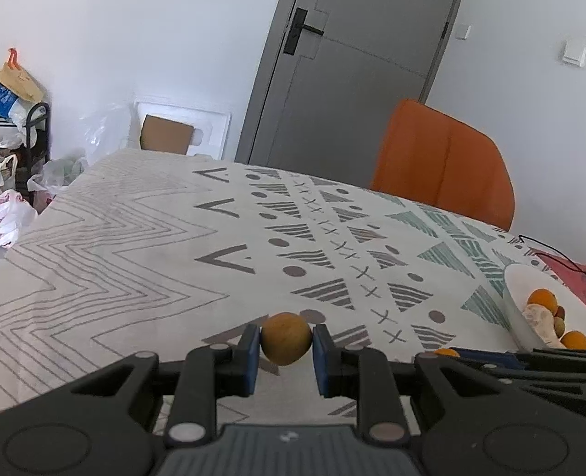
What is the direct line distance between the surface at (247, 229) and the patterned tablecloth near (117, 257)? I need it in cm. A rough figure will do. 12 cm
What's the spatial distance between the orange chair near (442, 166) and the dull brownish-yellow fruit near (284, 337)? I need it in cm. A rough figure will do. 81 cm
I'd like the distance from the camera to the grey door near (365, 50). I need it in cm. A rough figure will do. 147 cm
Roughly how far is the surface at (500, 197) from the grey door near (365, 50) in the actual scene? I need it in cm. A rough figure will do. 107 cm
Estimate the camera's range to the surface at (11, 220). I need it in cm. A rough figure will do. 97 cm
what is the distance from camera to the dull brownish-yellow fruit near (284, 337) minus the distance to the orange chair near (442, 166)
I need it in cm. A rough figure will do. -67 cm
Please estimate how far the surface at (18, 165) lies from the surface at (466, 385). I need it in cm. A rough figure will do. 176 cm
